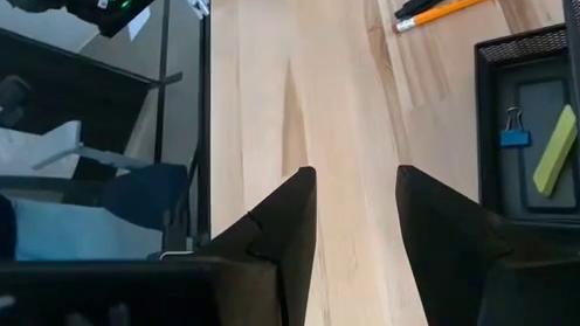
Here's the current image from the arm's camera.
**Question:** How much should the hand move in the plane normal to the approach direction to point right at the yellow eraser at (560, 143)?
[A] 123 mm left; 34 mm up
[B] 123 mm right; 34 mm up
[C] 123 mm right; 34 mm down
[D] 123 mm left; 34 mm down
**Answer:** C

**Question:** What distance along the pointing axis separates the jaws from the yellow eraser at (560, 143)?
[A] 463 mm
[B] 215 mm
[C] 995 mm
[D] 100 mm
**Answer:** D

